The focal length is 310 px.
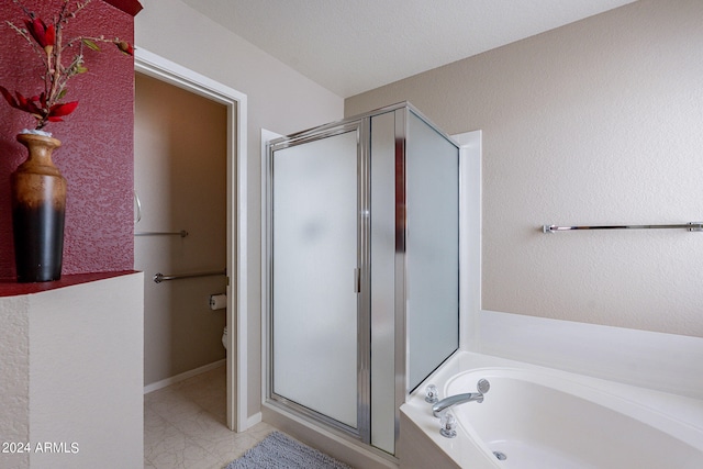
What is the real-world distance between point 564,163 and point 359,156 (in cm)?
119

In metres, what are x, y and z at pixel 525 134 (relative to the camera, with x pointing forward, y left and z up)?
(1.87, -1.06, 0.61)

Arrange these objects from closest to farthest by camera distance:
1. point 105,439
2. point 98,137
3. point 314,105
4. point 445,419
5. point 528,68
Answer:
point 105,439, point 98,137, point 445,419, point 528,68, point 314,105

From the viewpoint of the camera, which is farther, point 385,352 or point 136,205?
point 136,205

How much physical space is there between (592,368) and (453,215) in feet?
3.69

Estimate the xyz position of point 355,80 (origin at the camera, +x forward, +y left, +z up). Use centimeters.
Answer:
(240, -3, 121)

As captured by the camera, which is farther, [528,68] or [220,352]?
[220,352]

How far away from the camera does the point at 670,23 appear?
150 cm

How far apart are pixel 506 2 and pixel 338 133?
3.58 ft

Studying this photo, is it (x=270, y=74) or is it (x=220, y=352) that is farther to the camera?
(x=220, y=352)

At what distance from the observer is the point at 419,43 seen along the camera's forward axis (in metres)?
1.92

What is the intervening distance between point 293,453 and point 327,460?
0.65ft

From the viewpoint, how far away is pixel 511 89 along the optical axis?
191 cm

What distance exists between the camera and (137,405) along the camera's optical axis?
1.02 m

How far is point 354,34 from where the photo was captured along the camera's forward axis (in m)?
1.86

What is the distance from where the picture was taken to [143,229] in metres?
2.38

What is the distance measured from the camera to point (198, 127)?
2.70 m

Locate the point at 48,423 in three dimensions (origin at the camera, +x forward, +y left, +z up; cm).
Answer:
(74, 73, -46)

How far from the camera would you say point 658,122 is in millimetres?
1532

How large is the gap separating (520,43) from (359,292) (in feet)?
5.93

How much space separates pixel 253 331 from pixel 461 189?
1.67m

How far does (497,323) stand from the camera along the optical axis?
6.41 ft

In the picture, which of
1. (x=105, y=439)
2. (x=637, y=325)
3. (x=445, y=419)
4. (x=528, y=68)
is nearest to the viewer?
(x=105, y=439)
